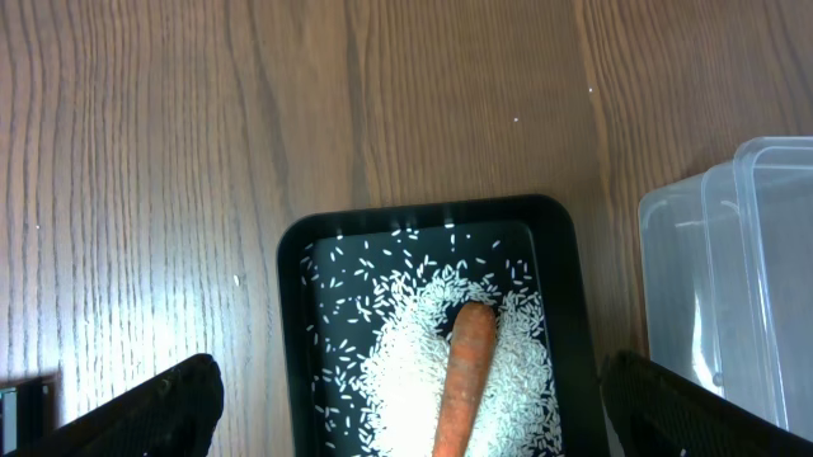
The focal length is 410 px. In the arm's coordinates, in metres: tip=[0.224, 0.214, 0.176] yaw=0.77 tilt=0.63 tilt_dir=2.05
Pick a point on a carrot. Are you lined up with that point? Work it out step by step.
Carrot: pixel (475, 323)
Going straight down, the gripper lands at: (351, 318)
Offset right in the image ~ 0.077 m
Offset up in the image ~ -0.002 m
Image right, in the arm's axes = (cos(yaw), sin(yaw)) = (cos(0.77), sin(0.77)) = (0.718, 0.696)
Image up, in the arm's axes = (-sin(yaw), cos(yaw)) = (-0.696, 0.718)
Move = offset right * image right + offset up * image up = 0.077 * (0.718, 0.696) + (-0.002) * (-0.696, 0.718) = (0.057, 0.052) m
Goal = tip + move = (0.224, 0.214) + (0.057, 0.052) = (0.281, 0.266) m
Length of the move = sqrt(0.057**2 + 0.052**2) = 0.077 m
Lined up (within 0.02 m)? 0.077 >= 0.02, so no
